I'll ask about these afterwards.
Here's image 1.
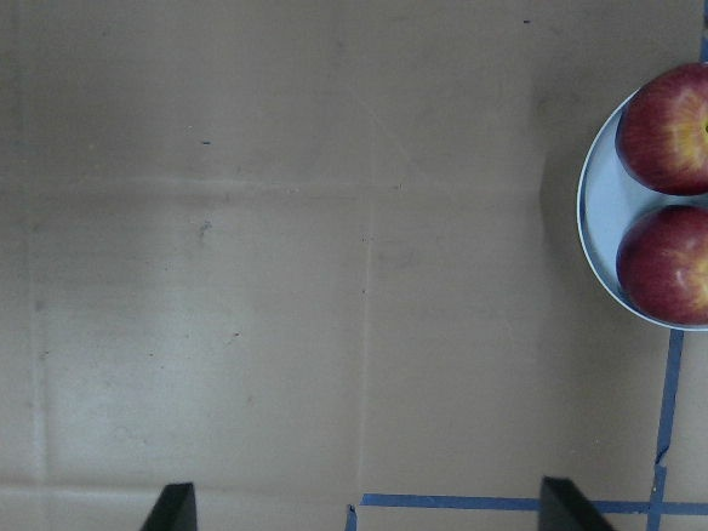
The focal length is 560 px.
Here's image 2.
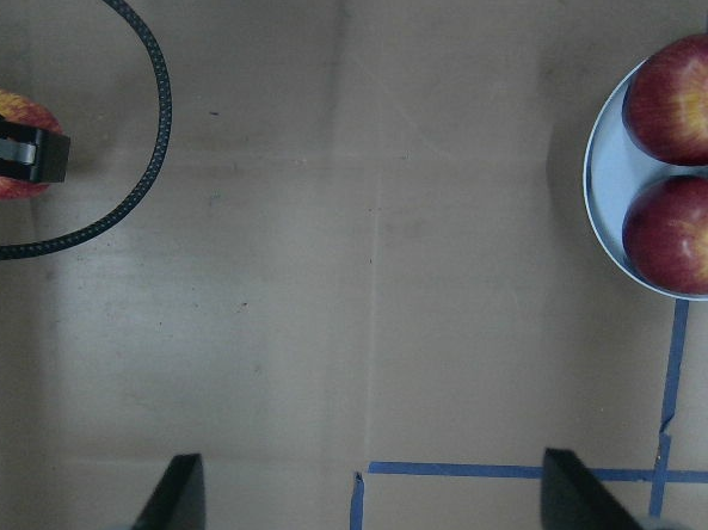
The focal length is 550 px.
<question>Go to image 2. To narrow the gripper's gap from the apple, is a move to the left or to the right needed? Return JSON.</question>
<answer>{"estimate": "right"}</answer>
